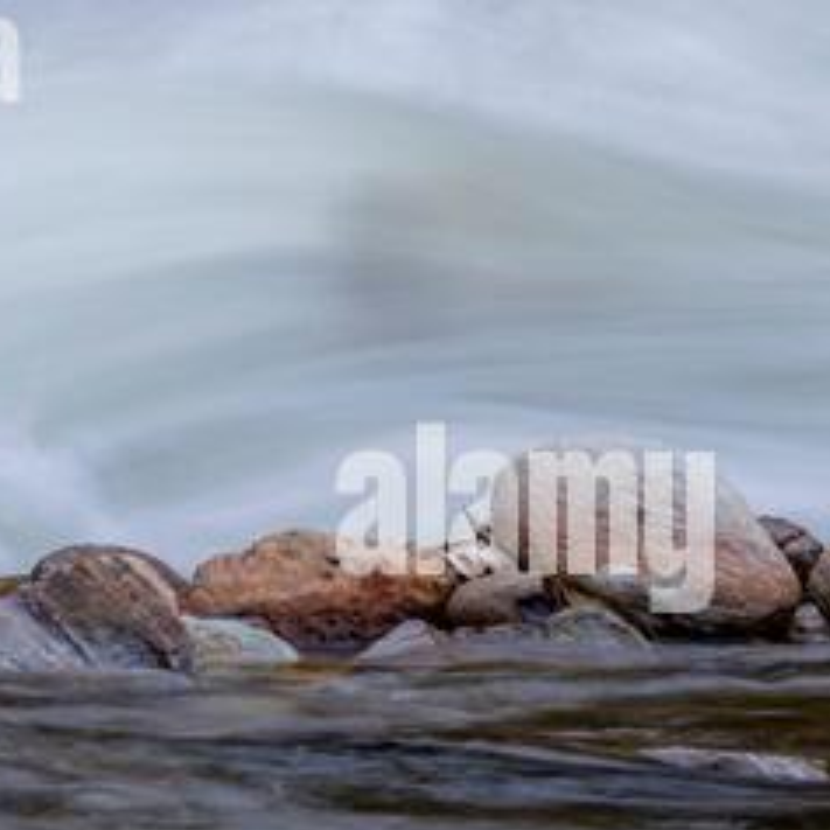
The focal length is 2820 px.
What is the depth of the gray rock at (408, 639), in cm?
1082.0
